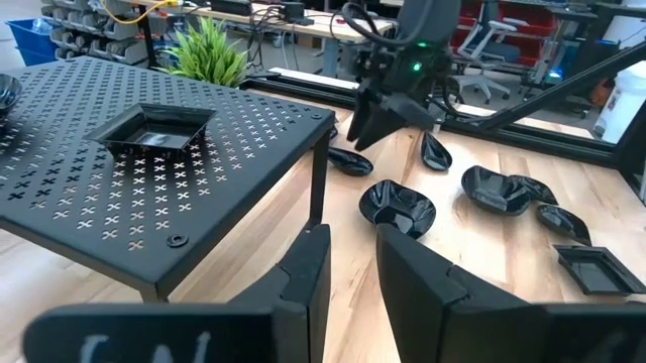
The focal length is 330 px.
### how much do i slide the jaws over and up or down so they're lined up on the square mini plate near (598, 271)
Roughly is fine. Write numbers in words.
Twenty-seven centimetres right and fourteen centimetres down

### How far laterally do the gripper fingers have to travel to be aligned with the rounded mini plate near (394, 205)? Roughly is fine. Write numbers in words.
Seven centimetres right

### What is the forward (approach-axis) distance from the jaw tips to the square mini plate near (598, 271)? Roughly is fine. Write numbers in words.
Nineteen centimetres

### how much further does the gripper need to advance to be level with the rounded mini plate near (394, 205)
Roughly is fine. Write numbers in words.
Twenty-five centimetres

